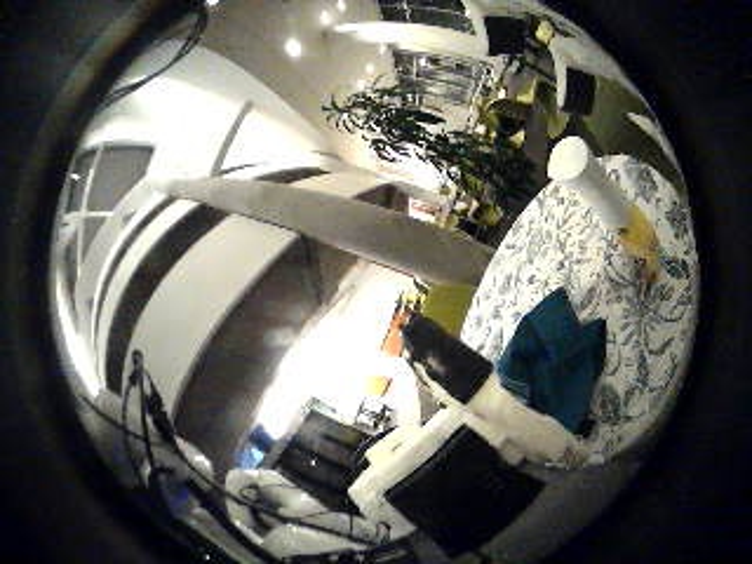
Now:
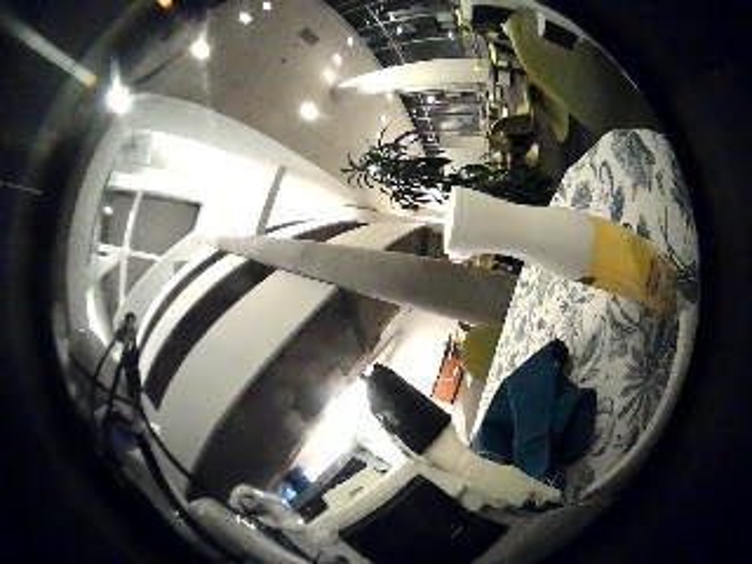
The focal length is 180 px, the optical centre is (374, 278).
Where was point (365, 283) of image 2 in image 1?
[329, 231]
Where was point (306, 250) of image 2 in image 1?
[266, 193]
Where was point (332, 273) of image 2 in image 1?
[294, 219]
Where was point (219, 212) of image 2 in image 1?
[172, 154]
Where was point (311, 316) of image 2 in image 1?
[271, 264]
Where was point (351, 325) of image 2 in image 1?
[309, 276]
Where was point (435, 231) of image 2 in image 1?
[401, 190]
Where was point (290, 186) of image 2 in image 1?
[253, 125]
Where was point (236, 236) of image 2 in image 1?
[188, 178]
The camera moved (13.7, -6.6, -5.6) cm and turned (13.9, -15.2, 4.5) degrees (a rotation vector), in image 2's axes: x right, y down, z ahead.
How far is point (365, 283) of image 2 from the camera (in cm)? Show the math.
Match in image 1: (329, 231)
Lens distortion: small
With the camera's turn undone = (329, 231) rotated by (-13.9, 15.2, -4.5) degrees = (377, 278)
Disparity in x = 377 − 365 = 12 px
Pixels from centre = 377 − 374 = 3 px
Depth = (focal length × move right − pixels from centre × move ahead) / disparity = (180 × 13.7 − 3 × (-5.6)) / 12 = (2466 − (-16.8)) / 12 = 2482.8 / 12 = 206.9 cm
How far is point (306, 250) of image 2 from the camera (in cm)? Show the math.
Match in image 1: (266, 193)
Lens distortion: too large to triangulate
Depth by eye ≈ 255.7 cm
